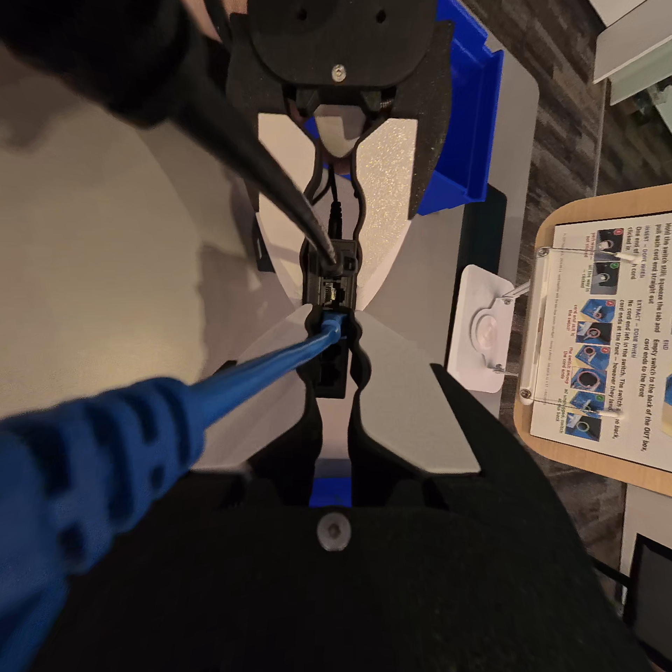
Question: Distance of pixel (79, 246) from the lens?
Answer: 25.9 cm

Question: How far away does pixel (328, 481) sit from the point where this was shot?
Answer: 37.7 cm

Question: Pick the nearer of pixel (468, 419) and pixel (498, 34).
Answer: pixel (468, 419)

Question: Between pixel (498, 34) and pixel (468, 419), what's the distance?
Answer: 262.0 cm

Question: Quick check: how far is pixel (151, 148) from pixel (328, 481)?
Answer: 43.0 cm

